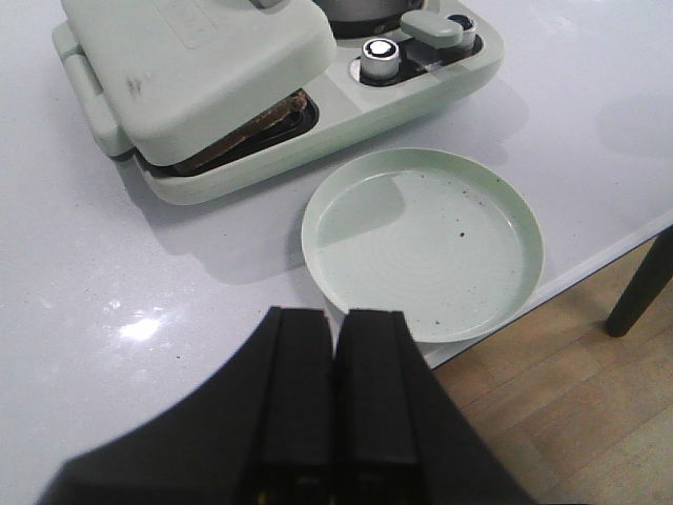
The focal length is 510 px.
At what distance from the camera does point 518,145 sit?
48.5 cm

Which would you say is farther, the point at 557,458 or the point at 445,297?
the point at 557,458

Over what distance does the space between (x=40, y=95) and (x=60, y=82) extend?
0.025m

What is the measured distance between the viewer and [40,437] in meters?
0.325

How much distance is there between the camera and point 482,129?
498 mm

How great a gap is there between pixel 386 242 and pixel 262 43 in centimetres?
17.4

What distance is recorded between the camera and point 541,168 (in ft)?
1.534

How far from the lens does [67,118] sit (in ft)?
1.662

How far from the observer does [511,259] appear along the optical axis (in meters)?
0.399

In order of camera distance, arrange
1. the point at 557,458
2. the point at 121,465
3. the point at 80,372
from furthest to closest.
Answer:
1. the point at 557,458
2. the point at 80,372
3. the point at 121,465

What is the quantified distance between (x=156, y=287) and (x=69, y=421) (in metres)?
0.104

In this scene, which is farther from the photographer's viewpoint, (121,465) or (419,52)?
(419,52)

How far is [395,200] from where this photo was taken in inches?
17.19

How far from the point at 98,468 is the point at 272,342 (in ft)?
0.131

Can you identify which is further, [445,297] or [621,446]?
[621,446]

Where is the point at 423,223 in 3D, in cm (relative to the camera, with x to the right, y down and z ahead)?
(7.0, -0.5, 42.2)

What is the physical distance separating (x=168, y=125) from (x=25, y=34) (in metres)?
0.380

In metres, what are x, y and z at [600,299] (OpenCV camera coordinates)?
(0.639, 0.170, 1.259)

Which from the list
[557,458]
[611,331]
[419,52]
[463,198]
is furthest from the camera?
[611,331]

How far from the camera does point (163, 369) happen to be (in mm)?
353

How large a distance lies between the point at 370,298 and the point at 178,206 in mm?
184

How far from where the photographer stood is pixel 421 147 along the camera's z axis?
48.3 cm

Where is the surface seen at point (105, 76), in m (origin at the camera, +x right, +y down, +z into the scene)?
(-0.173, -0.114, 0.388)
